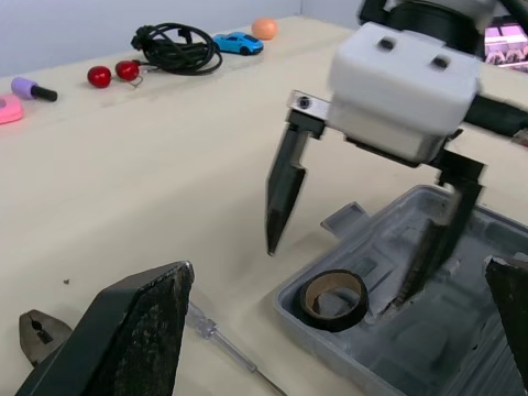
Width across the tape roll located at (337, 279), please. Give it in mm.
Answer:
43 millimeters
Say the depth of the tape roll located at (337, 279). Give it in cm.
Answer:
28.9 centimeters
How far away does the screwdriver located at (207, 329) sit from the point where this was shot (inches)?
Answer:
10.5 inches
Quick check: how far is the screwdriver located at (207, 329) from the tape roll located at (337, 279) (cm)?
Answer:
8.9 centimeters
